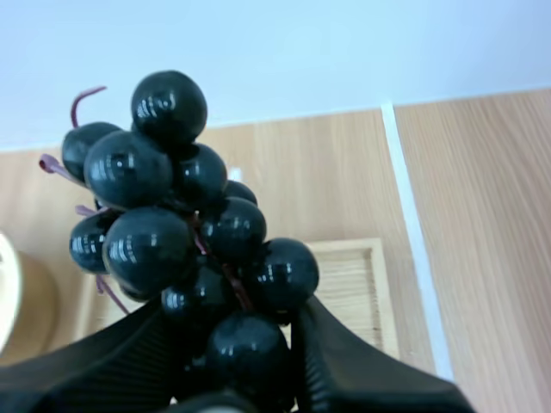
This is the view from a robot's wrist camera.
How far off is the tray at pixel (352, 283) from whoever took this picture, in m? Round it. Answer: Roughly 0.28 metres from the viewpoint.
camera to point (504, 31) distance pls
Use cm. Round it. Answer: 27 centimetres.
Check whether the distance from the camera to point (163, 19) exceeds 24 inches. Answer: no
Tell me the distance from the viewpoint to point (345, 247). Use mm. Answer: It's 277 millimetres away.
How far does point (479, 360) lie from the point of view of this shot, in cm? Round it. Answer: About 25 centimetres.
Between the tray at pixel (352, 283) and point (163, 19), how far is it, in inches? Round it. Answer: approx 10 inches
